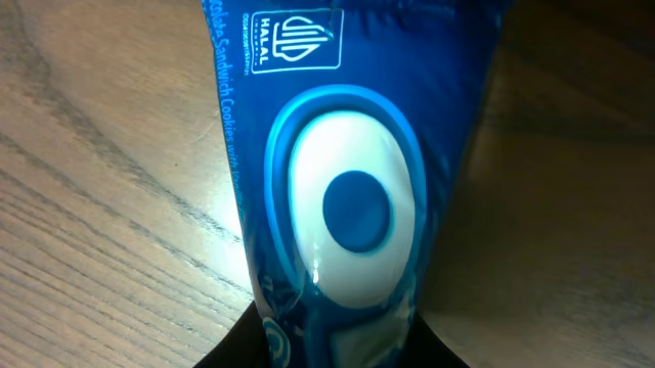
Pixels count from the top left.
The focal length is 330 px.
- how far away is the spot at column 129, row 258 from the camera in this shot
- 0.110 meters
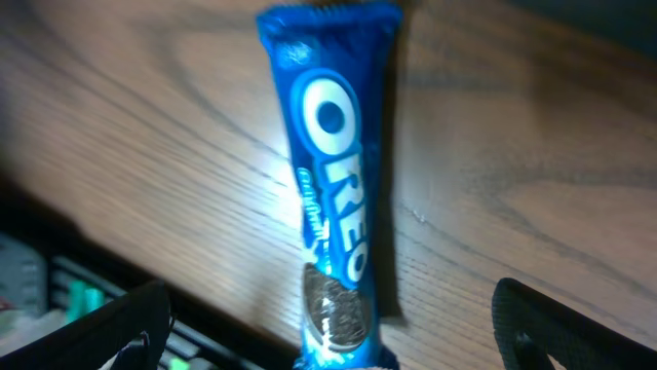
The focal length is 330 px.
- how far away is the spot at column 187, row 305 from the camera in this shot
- 0.243 meters
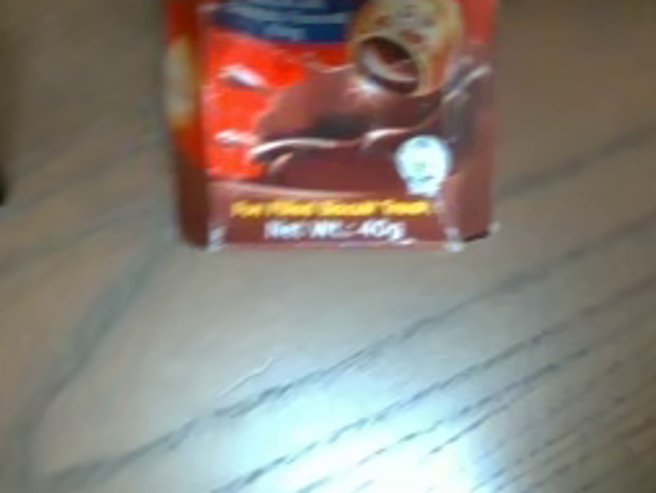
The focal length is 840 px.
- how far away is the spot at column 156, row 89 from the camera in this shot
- 0.220 meters
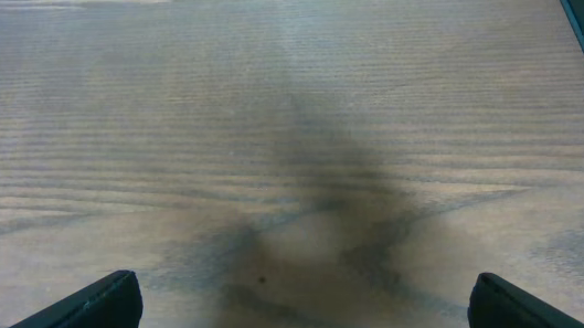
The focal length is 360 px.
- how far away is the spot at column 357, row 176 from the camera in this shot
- 0.212 meters
